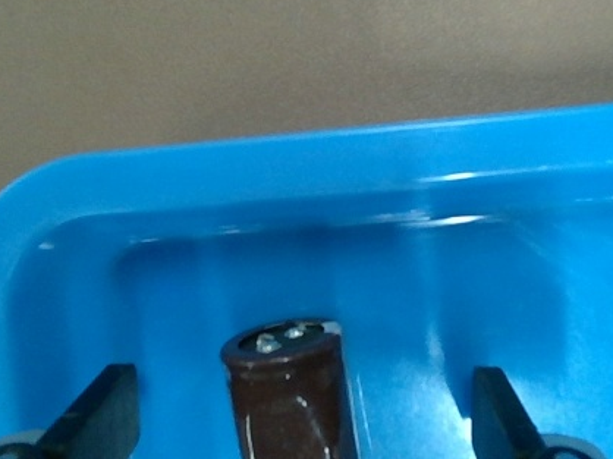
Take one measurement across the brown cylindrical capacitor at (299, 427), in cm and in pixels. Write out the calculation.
Physical size ≈ 2.6 cm
Edge pixels: (239, 437), (351, 420)
Size in pixels = √((351 - 239)² + (437 - 420)²) = 113 px
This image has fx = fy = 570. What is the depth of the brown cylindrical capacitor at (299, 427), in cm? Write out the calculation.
Distance from the camera = focal length · physical size / size in pixels = 570 · 2.6 / 113 = 13.1 cm
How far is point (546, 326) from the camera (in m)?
0.148
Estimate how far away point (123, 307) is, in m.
0.151
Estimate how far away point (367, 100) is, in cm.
14.9
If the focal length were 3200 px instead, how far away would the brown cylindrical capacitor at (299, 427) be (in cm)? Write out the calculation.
Distance from the camera = focal length · physical size / size in pixels = 3200 · 2.6 / 113 = 73.6 cm
